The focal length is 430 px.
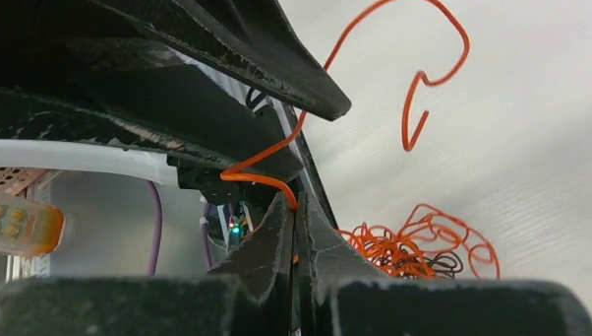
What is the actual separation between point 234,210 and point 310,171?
0.104 meters

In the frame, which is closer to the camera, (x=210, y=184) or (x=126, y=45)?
(x=126, y=45)

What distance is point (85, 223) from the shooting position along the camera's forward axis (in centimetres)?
66.4

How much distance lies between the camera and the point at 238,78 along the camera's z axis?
11.5 centimetres

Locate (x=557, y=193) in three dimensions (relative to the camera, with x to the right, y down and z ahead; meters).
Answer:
(0.208, 0.020, 0.336)

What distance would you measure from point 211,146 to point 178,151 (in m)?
0.010

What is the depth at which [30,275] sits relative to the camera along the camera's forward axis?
727 mm

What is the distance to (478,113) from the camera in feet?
1.278

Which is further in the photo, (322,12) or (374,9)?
(322,12)

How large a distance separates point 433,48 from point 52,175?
67.2cm

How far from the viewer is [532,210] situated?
0.343 meters

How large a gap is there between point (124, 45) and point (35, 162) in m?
0.294

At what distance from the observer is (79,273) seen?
63.0 cm

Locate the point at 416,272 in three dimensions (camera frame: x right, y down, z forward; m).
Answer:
(0.105, 0.091, 0.373)

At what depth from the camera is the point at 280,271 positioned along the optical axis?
8.0cm

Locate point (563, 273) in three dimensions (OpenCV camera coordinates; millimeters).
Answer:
(202, 79, 319)

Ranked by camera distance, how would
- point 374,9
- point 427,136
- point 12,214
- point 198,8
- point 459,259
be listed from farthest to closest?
point 12,214
point 374,9
point 427,136
point 459,259
point 198,8

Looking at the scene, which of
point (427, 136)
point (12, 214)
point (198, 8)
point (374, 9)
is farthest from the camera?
point (12, 214)

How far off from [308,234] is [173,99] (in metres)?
0.064

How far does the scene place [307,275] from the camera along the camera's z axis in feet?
0.254

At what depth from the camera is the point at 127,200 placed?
62.5cm

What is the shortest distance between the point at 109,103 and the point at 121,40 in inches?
0.77

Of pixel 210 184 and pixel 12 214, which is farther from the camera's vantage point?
pixel 12 214
